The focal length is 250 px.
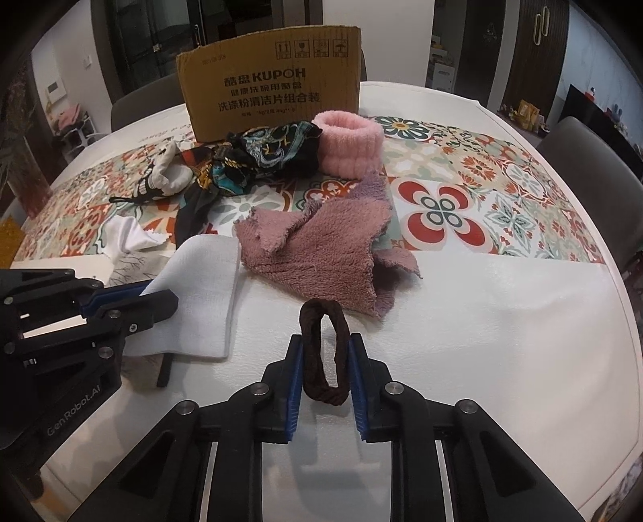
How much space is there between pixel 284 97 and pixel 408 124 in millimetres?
198

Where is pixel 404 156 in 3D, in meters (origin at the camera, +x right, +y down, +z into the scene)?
(0.093, -0.142, 0.258)

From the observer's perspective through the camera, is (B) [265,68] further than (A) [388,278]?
Yes

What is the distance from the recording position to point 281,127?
19.3cm

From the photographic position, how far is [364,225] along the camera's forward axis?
0.439 ft

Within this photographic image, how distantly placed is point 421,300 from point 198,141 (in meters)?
0.35

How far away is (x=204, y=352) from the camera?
13.5 centimetres

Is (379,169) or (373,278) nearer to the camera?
(373,278)

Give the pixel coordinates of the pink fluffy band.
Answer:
[349, 140]

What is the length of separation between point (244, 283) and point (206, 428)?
118 mm

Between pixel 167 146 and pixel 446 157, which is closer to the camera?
pixel 167 146

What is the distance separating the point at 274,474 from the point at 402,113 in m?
0.50

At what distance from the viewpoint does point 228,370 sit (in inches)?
5.31

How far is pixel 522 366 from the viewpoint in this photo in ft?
0.42

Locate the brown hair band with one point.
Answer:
(321,353)

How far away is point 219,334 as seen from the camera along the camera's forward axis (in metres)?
0.14

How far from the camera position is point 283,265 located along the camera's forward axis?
0.15 metres

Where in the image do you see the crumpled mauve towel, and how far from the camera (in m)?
(321, 249), 0.146 m

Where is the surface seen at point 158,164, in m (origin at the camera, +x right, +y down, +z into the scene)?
(-0.169, -0.114, 0.191)

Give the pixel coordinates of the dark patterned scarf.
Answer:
(257, 160)

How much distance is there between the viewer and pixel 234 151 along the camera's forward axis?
0.653ft

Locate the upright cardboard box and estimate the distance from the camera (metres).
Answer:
(273, 80), 0.220 metres
